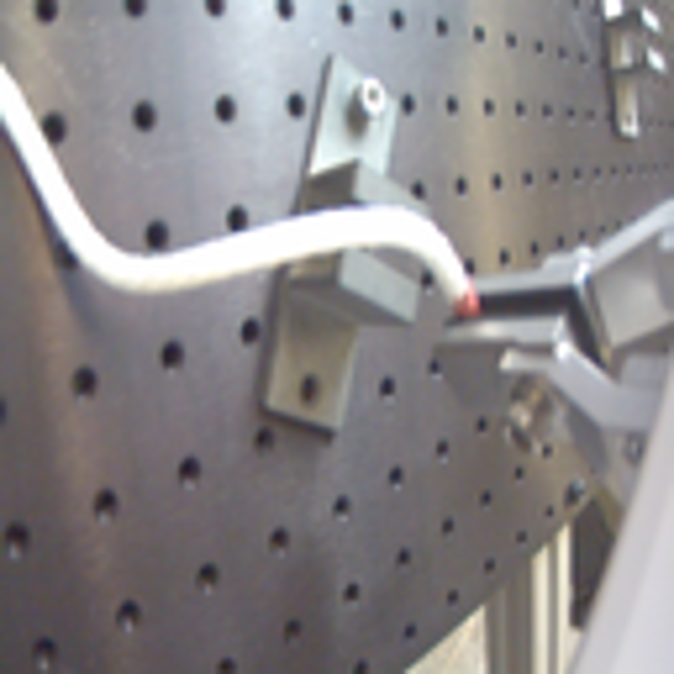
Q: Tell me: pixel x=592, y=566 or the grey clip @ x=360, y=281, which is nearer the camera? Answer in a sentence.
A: In the depth comparison of pixel x=592, y=566 and the grey clip @ x=360, y=281, the closer one is the grey clip @ x=360, y=281.
